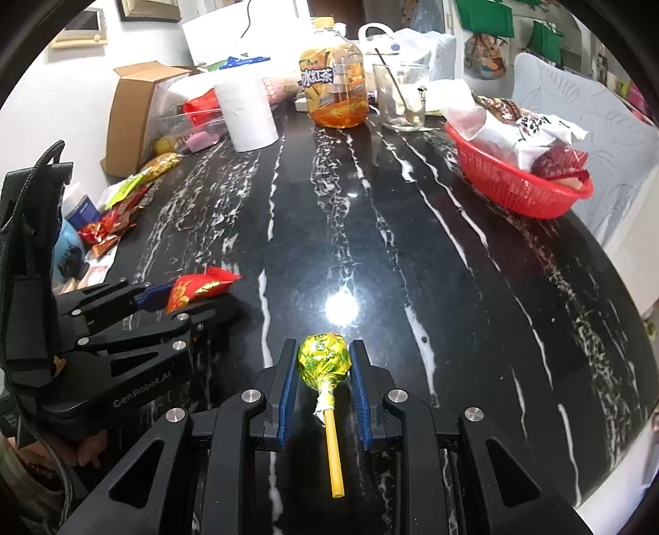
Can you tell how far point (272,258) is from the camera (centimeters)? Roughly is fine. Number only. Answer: 20
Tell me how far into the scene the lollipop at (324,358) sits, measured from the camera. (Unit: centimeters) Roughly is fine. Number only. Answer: 10
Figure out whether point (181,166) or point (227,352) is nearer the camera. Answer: point (227,352)
